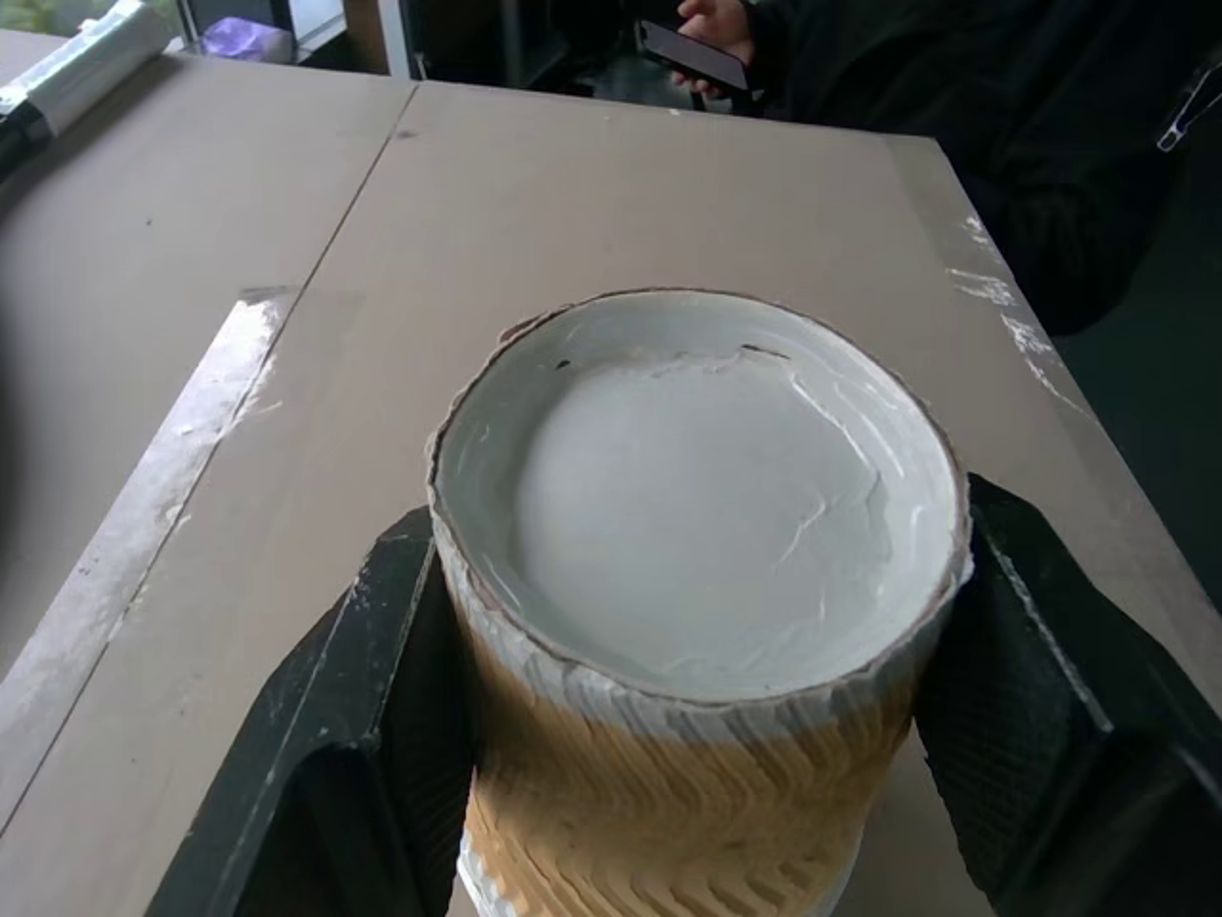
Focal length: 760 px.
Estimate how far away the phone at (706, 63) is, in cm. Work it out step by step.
Real span ≈ 14.1 cm
Edges: (638, 35), (745, 79)
Span in the image = √((745 - 638)² + (79 - 35)²) = 116 px
Distance = focal length × real span / span in the image = 760 × 14.1 / 116 = 92.4 cm
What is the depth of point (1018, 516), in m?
0.076
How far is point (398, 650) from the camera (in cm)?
6.4
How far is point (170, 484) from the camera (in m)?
0.278
